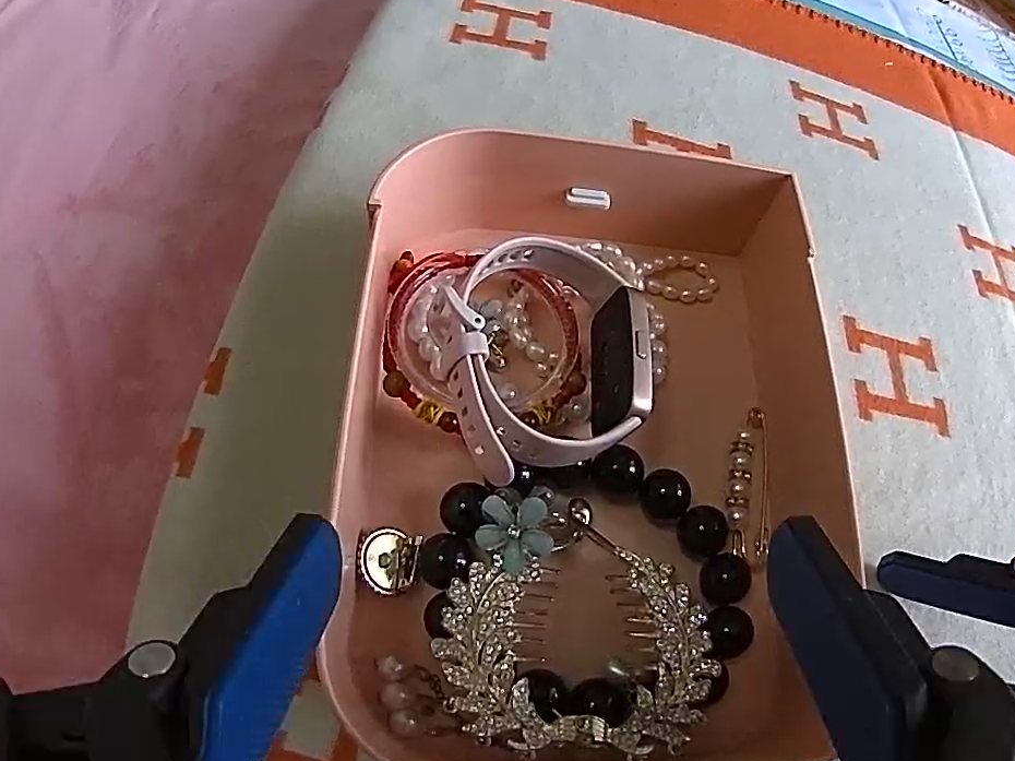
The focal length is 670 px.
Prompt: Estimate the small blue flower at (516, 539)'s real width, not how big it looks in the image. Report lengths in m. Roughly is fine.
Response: 0.02 m

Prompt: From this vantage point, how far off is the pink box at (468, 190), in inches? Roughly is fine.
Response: 8 in

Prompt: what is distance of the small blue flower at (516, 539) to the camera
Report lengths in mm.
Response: 167 mm

